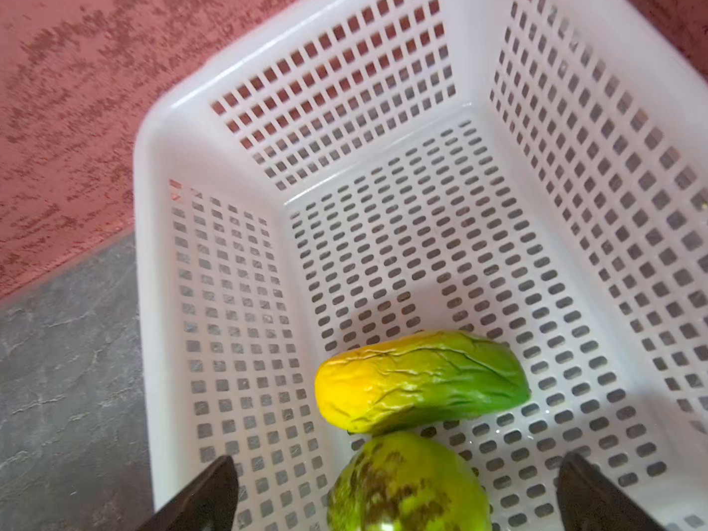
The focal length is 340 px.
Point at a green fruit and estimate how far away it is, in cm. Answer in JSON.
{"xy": [412, 510], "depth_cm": 13.9}
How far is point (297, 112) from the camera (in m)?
0.245
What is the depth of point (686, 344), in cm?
16.0
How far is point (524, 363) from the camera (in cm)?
21.3
